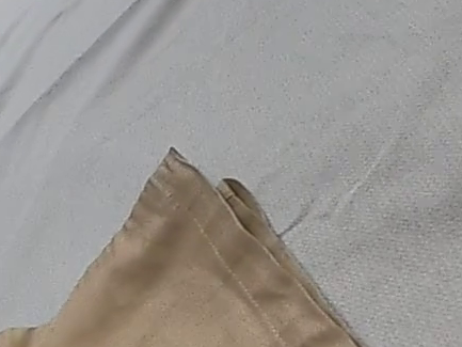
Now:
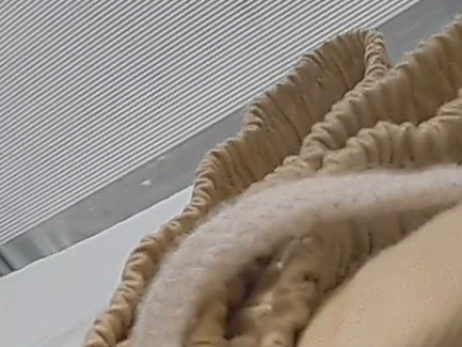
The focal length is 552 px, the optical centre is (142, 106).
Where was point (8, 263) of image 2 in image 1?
out of view
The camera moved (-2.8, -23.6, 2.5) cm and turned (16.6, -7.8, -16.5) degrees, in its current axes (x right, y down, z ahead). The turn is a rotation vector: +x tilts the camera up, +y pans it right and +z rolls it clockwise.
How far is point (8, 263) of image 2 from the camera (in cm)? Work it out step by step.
In image 1: out of view, so can't triangulate
Depth by eye ≈ 139.7 cm
